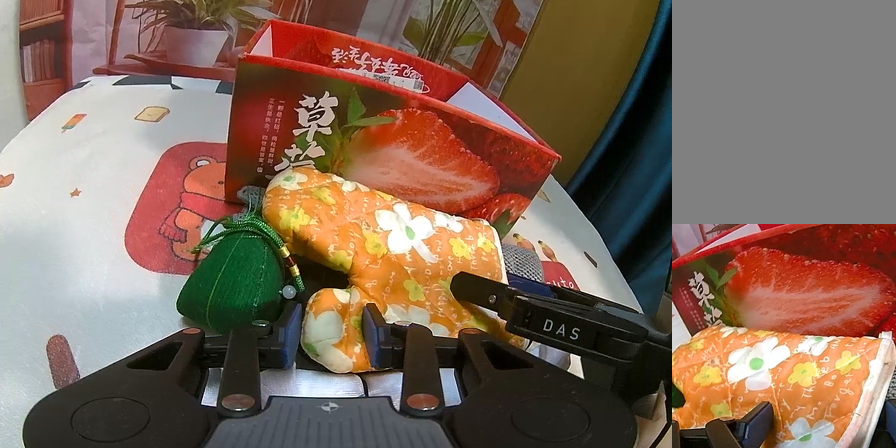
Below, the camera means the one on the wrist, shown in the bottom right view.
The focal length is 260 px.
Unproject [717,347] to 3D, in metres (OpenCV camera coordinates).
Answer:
(-0.060, 0.009, 0.233)

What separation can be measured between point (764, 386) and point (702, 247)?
0.762ft

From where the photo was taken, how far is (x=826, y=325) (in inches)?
8.64

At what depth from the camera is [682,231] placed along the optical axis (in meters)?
0.79

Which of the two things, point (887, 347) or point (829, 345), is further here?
point (829, 345)

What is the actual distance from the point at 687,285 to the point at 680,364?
8.8 centimetres

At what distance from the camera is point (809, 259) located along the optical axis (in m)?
0.19

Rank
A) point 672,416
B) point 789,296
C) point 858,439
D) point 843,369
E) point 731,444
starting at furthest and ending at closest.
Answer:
point 789,296 > point 672,416 > point 843,369 > point 858,439 > point 731,444

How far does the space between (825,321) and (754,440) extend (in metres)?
0.13

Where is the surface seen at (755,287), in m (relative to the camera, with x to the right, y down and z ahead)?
(-0.025, -0.042, 0.226)

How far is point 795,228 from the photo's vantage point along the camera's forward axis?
0.588ft

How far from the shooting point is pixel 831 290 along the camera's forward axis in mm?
197

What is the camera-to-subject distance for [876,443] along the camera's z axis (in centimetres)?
12.0

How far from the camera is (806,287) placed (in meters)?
0.21

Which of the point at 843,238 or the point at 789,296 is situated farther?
the point at 789,296

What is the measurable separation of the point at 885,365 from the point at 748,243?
13.9cm

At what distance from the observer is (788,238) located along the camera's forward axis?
18.6 cm

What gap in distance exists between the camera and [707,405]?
185mm

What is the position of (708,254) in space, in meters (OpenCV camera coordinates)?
(-0.071, -0.074, 0.227)

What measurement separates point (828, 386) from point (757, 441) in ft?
0.20

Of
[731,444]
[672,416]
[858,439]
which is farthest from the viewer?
[672,416]

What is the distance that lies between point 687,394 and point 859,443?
139 millimetres
